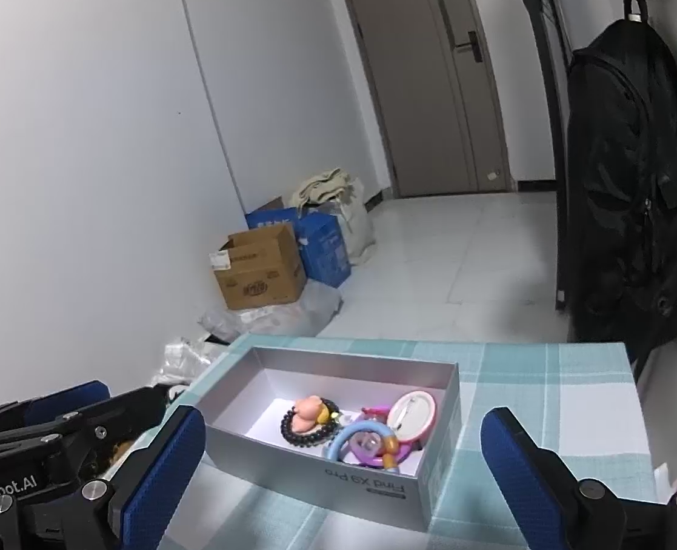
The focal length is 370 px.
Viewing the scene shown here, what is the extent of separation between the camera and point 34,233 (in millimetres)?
727

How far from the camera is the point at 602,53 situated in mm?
294

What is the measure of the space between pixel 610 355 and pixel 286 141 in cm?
166.2

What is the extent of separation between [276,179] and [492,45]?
5.198ft

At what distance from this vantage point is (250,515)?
221 millimetres

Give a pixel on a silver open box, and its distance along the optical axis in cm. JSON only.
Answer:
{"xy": [384, 486], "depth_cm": 17.3}

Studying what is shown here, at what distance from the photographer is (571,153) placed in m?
0.450

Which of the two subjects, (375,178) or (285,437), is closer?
(285,437)

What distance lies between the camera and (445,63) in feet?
6.701

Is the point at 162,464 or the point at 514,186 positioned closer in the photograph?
the point at 162,464

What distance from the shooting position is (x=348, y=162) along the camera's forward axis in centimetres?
223.6

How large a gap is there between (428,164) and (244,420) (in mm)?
2414

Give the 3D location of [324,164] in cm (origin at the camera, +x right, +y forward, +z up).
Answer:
(-7.7, 198.7, 60.6)

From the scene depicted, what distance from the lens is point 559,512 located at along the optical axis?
5.6cm

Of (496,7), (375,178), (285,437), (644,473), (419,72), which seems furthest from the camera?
(375,178)

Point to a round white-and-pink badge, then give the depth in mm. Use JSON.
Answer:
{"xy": [414, 416], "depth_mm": 245}

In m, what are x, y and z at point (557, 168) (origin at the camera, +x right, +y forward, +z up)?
(0.556, 0.815, 0.286)

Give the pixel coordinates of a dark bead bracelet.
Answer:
(310, 438)

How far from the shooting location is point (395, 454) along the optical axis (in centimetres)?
22.2

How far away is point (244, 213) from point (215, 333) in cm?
50.6
